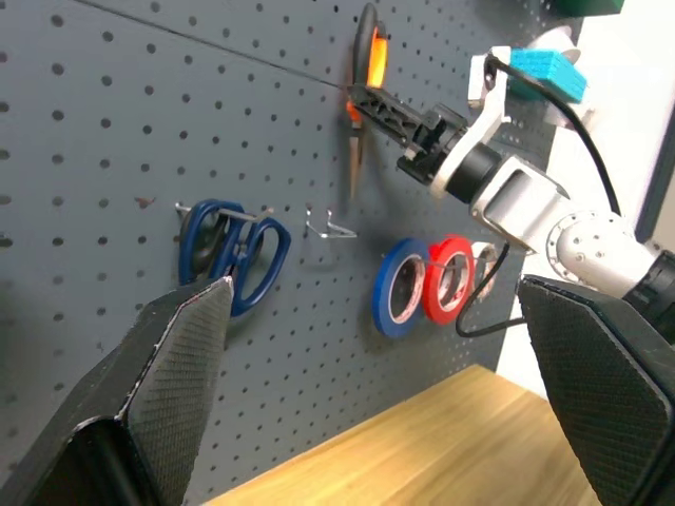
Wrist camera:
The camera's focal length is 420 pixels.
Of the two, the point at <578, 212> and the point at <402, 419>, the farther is the point at <402, 419>.
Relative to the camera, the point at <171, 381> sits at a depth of 7 cm.
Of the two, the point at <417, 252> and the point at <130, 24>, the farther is the point at <417, 252>.
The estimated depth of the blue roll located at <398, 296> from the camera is 50 cm.
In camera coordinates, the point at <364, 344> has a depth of 51 cm.
